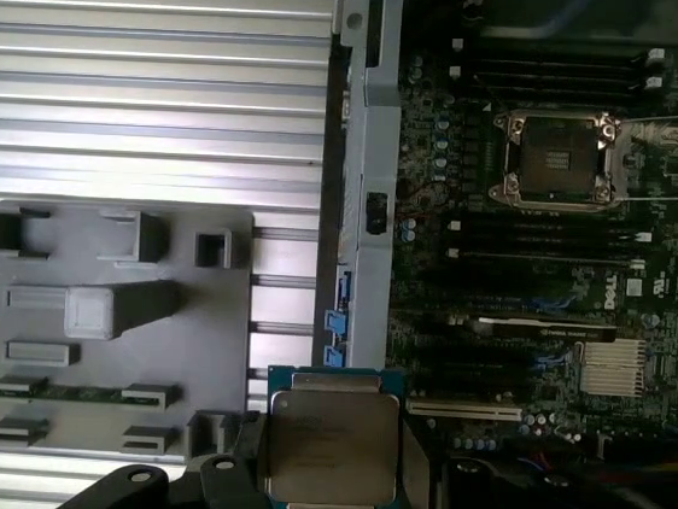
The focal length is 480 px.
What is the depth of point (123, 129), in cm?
39.7
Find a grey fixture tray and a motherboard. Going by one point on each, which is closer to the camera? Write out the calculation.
Grey fixture tray: at (121, 300), depth ~ 27.3 cm
Motherboard: at (536, 321), depth ~ 30.3 cm
Depths: 27.3 < 30.3
Answer: grey fixture tray
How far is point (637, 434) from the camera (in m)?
0.375
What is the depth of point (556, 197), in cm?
36.7
